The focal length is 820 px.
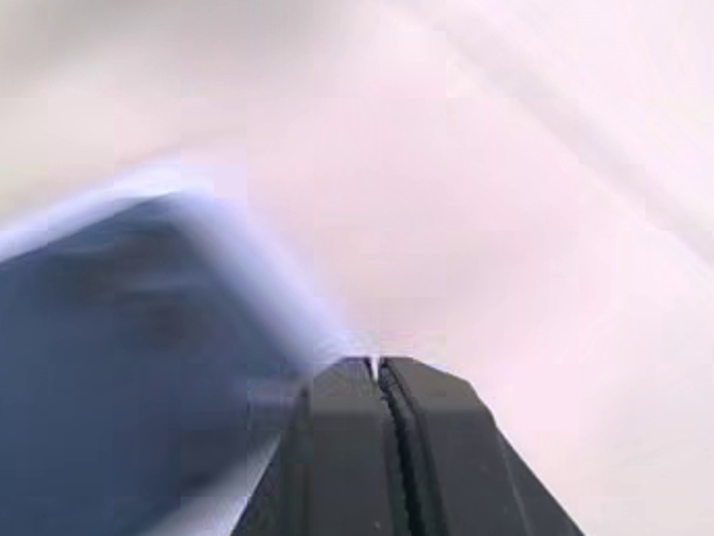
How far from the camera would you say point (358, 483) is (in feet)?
0.223

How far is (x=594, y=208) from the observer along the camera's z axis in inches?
11.06

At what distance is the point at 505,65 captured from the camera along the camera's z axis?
31.5cm

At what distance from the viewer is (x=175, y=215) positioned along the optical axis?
218mm

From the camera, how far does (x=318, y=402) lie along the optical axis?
0.077 meters

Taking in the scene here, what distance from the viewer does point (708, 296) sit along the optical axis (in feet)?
0.887
